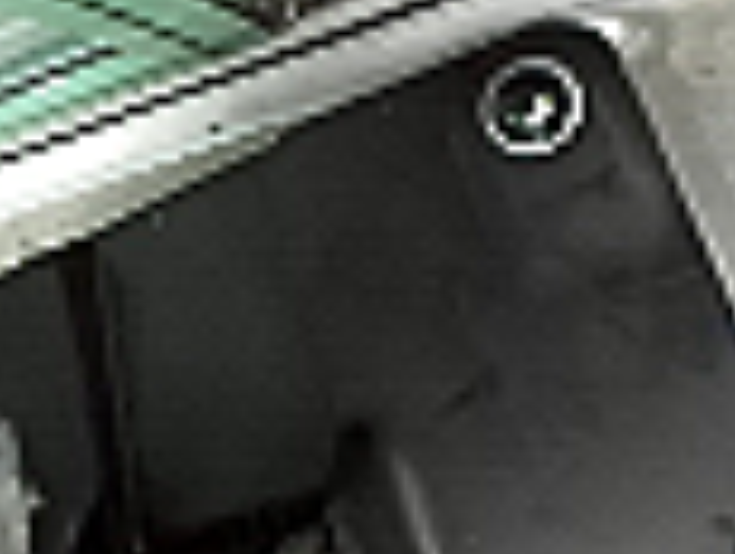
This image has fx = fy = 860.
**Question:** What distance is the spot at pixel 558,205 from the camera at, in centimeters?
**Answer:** Roughly 46.5 centimeters.

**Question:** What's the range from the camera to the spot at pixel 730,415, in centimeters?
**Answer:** Roughly 43.1 centimeters.

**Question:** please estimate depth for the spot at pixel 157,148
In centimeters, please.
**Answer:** Roughly 90.1 centimeters.

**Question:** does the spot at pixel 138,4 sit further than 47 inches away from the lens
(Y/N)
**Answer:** N.

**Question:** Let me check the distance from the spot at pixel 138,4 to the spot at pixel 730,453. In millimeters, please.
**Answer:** Roughly 532 millimeters.

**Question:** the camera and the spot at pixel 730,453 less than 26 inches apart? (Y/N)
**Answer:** Y.

